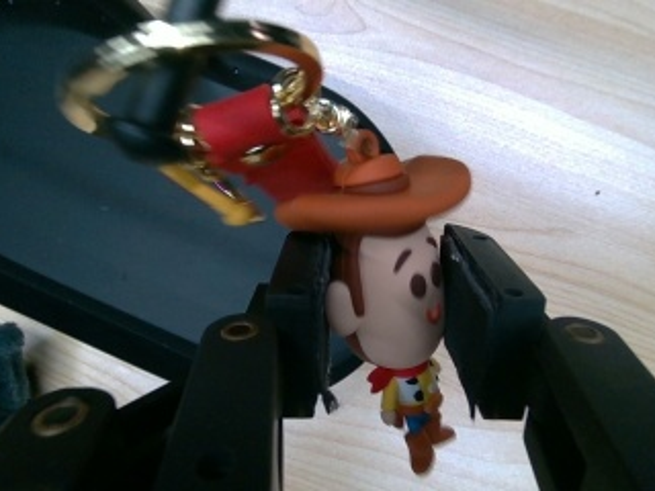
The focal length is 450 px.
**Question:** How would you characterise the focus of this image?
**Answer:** The image is somewhat soft, with noticeable blur around the ring at the upper left.

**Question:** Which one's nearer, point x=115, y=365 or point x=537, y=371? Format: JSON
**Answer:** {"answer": "point x=537, y=371"}

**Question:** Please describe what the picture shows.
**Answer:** A black gripper holds a cowboy figure keychain with a red strap and a gold-coloured ring above a dark tray on a light wood-patterned surface.

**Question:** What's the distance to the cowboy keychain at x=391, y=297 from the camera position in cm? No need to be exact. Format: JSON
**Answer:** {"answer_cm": 9}

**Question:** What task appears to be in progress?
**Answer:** Gripping and moving a keychain

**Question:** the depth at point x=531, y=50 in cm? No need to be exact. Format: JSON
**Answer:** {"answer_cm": 22}

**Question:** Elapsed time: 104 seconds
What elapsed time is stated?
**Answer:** 104 seconds

